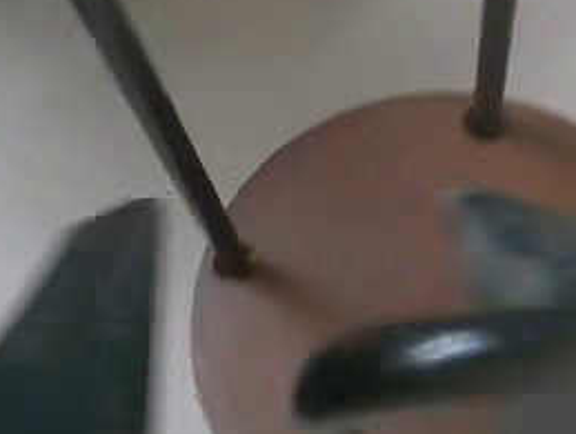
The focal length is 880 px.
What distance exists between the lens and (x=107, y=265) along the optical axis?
0.261 feet

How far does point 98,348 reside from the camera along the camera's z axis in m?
0.071

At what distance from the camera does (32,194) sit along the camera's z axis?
225 mm

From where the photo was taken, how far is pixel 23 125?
23.5 cm

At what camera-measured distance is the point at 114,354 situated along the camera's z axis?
0.070 m

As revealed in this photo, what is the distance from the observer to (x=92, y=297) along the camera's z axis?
75 millimetres

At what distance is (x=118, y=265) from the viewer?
0.262 ft

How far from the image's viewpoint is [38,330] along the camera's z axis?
0.071 meters
